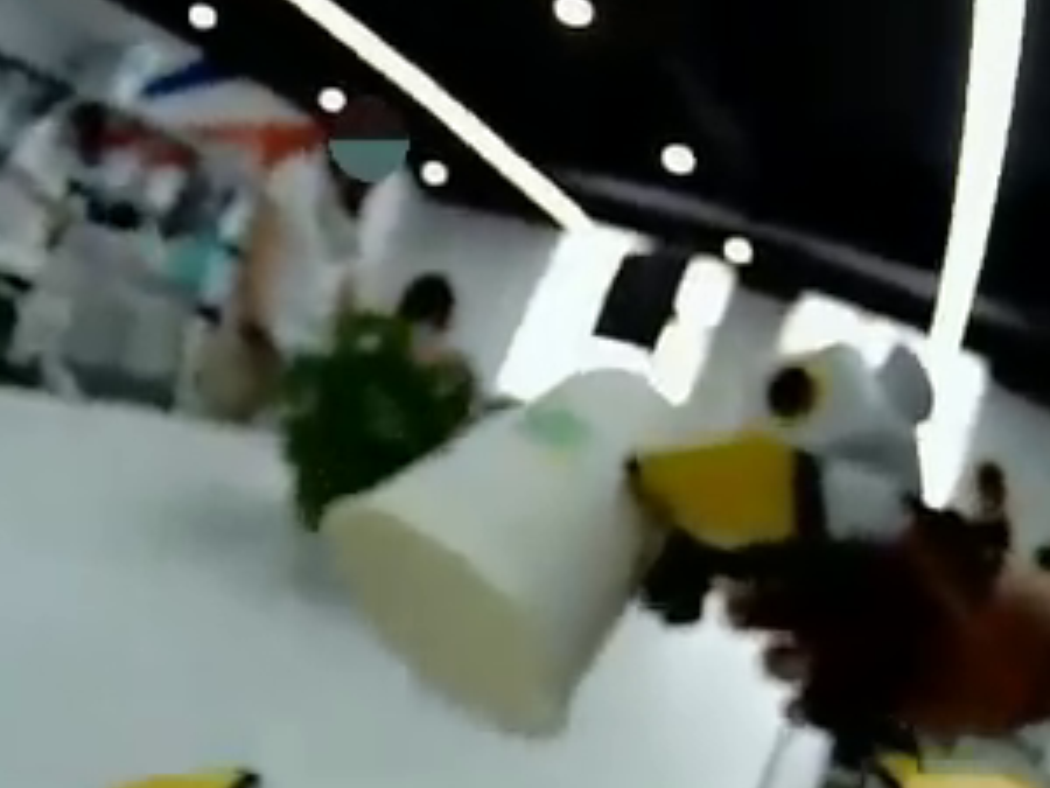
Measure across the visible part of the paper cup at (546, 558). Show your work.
Physical span ≈ 5.7 cm
Endpoints: (470, 428), (598, 645)
Span in the image = √((598 − 470)² + (645 − 428)²) = 252 px
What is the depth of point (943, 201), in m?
3.420
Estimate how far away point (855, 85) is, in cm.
281.3
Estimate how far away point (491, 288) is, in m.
5.624
